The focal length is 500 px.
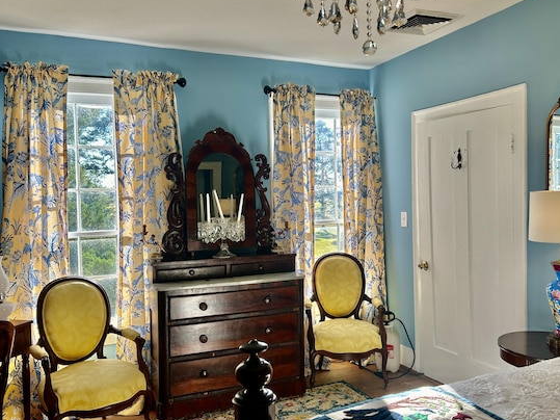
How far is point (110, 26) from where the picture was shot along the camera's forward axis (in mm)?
3390

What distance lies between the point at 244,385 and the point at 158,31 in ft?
8.83

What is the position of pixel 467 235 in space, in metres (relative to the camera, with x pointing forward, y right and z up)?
(3.53, 1.34, -0.18)

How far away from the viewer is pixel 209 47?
3.89m

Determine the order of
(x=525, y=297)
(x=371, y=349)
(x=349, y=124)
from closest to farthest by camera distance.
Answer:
1. (x=525, y=297)
2. (x=371, y=349)
3. (x=349, y=124)

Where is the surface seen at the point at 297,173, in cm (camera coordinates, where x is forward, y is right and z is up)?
(417, 15, 31)

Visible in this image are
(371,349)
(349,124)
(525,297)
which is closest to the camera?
(525,297)

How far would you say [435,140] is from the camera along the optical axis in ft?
12.5

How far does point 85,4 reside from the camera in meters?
3.01

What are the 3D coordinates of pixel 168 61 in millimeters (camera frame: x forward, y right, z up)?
(3858, -850, 1135)

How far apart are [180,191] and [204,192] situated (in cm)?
18

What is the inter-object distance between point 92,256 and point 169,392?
1155 mm

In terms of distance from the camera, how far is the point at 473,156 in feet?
11.3

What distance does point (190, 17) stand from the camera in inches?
127

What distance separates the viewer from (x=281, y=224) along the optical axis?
413 cm

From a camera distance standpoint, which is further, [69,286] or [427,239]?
[427,239]

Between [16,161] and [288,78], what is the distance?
2.18m

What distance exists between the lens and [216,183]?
381 centimetres

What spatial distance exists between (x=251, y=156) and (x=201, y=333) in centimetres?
150

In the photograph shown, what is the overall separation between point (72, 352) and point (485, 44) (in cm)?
336

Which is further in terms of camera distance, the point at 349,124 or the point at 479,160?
the point at 349,124

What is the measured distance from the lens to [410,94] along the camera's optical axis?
4.06 meters
